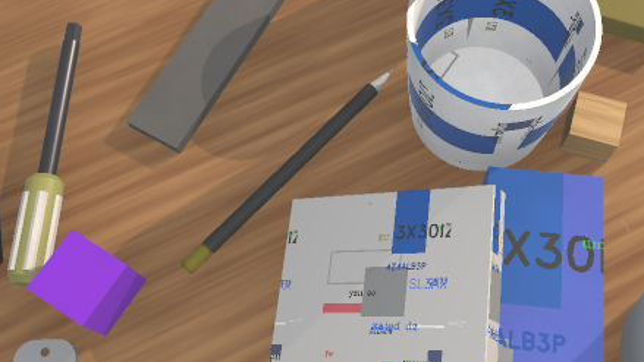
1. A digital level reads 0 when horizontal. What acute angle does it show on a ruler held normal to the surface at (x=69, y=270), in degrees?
90 degrees.
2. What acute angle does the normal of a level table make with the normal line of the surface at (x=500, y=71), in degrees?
0 degrees.
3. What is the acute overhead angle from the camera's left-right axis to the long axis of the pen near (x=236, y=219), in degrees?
46 degrees.
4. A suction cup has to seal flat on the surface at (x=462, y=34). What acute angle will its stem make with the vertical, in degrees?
85 degrees.
